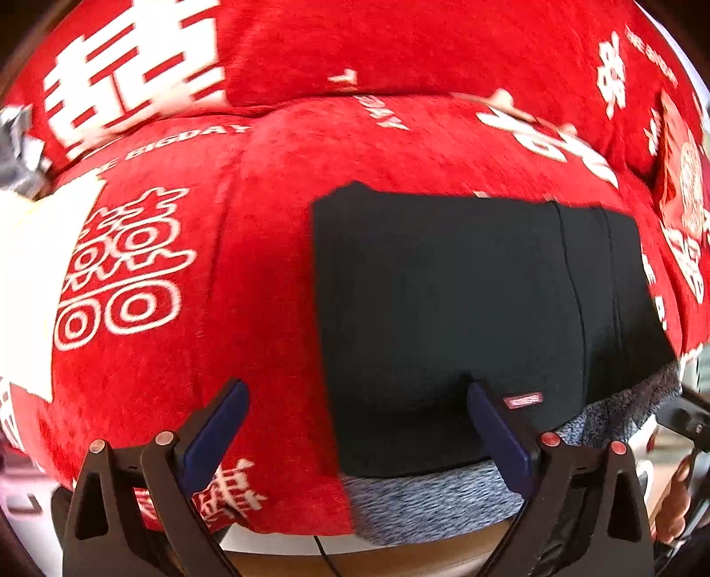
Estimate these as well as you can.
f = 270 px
> Compare the depth of the spot at x=249, y=349 and the spot at x=542, y=290; which is closer to the camera?
Between the spot at x=249, y=349 and the spot at x=542, y=290, the one closer to the camera is the spot at x=542, y=290.
> camera to the spot at x=504, y=102 distance pls
The estimated depth of the spot at x=504, y=102 from the camera is 32.3 cm.
> If I'm looking through this camera, how far away is the spot at x=153, y=405?
The spot at x=153, y=405 lies at roughly 15.8 cm from the camera.
> Say whether the spot at x=313, y=122 is located less than 14 cm from the camera that shot this.
nope
> Distance of the spot at x=173, y=391 from camera < 40 cm?
yep
